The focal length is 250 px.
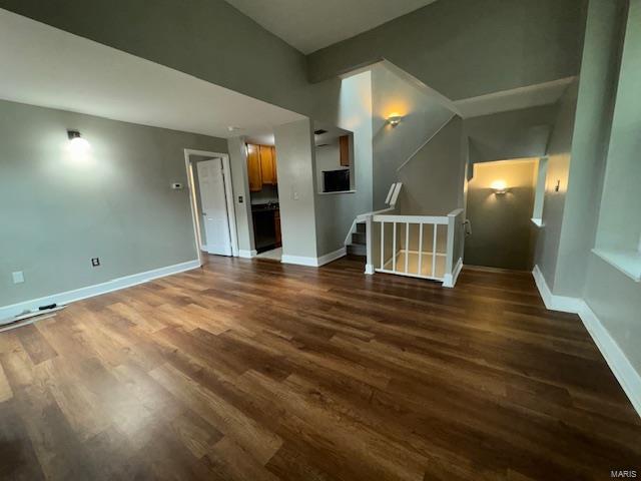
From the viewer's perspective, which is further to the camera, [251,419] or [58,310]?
[58,310]

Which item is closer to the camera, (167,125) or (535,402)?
(535,402)

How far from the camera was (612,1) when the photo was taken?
6.35 ft

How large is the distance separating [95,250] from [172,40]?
2.84m

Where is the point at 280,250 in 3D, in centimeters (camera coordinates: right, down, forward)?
(-89, 21, 570)

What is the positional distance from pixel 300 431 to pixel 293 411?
0.45ft

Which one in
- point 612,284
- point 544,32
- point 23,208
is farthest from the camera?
point 23,208

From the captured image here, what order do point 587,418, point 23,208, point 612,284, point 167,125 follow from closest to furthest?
point 587,418
point 612,284
point 23,208
point 167,125

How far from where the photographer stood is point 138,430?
1388 millimetres

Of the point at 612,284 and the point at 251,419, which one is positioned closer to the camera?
the point at 251,419

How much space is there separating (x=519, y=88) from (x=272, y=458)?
364 cm

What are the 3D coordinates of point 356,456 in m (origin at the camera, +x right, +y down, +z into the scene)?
(0.17, 1.02, 1.20)

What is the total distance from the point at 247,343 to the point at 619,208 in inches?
127

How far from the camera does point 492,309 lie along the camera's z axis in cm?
257

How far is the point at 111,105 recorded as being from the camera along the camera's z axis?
9.82 ft

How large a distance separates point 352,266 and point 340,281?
2.50 ft

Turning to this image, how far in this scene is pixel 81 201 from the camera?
3.28 meters

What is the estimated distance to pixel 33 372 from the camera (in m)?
1.92

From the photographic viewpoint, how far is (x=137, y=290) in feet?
11.7

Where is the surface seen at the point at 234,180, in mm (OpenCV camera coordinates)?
(-1721, -1198, 5086)

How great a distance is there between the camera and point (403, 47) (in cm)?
296

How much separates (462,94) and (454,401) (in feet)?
9.64

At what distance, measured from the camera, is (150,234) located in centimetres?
399
